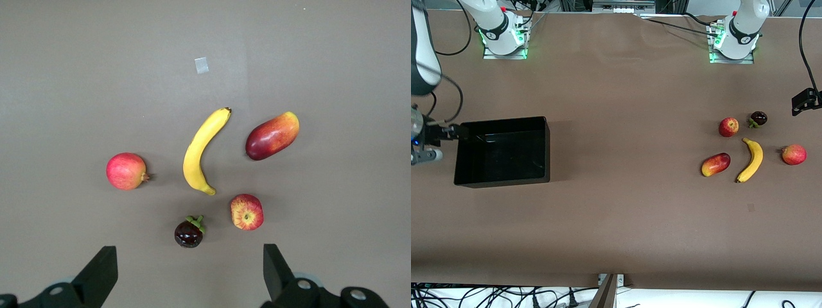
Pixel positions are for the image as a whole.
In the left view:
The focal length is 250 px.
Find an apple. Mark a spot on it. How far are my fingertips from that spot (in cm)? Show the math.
Where the fingertips would meet: pixel (191, 250), depth ≈ 16.4 cm
Apple: pixel (247, 212), depth ≈ 49.5 cm
Forward = object depth - fingertip depth = 49.5 - 16.4 = 33.1 cm
Right of the fingertips ≈ 9.0 cm
Down from the fingertips ≈ 4.9 cm
Distance = √(forward² + right² + down²) = √(33.1² + 9.0² + 4.9²) = 34.6 cm
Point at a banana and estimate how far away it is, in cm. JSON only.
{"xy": [200, 151], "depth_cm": 50.9}
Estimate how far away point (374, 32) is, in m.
0.487
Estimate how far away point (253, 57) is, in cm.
50.3
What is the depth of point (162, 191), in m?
0.558
